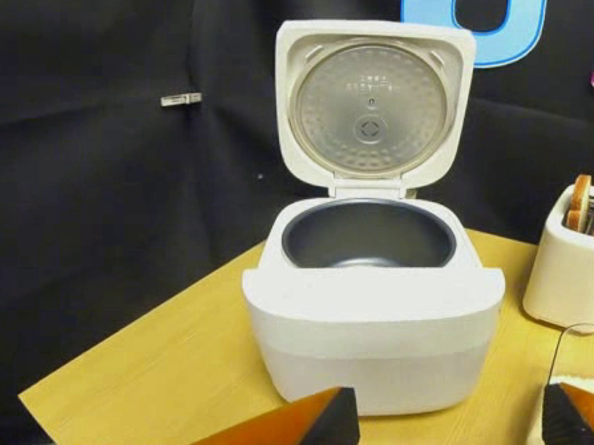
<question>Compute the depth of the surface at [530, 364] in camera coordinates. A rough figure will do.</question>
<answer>Around 44 centimeters</answer>
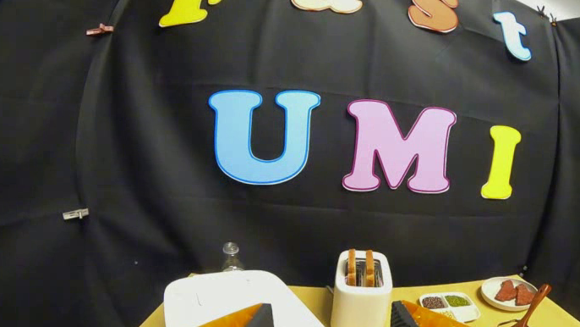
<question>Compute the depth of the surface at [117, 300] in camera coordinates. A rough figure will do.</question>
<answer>Around 73 centimeters</answer>
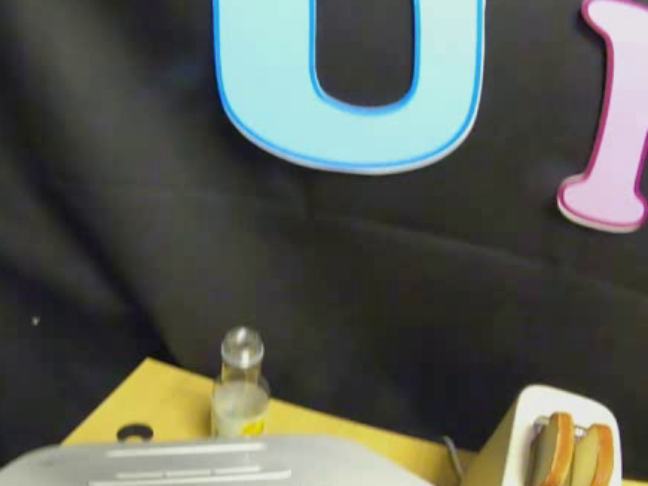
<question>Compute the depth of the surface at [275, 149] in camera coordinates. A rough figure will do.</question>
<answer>Around 52 centimeters</answer>
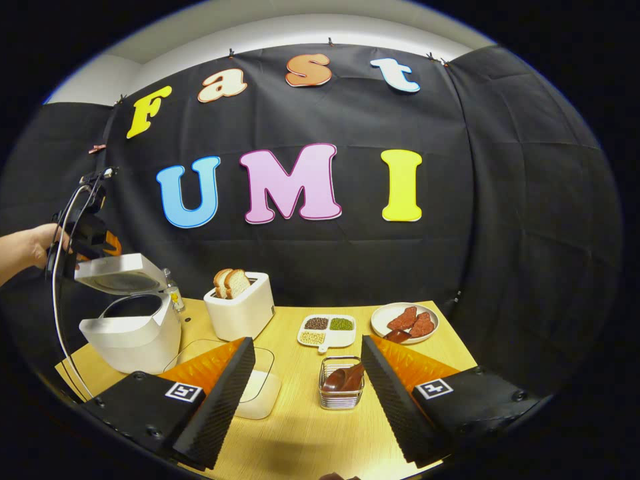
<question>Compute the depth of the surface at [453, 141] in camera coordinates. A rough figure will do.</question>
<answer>Around 70 centimeters</answer>
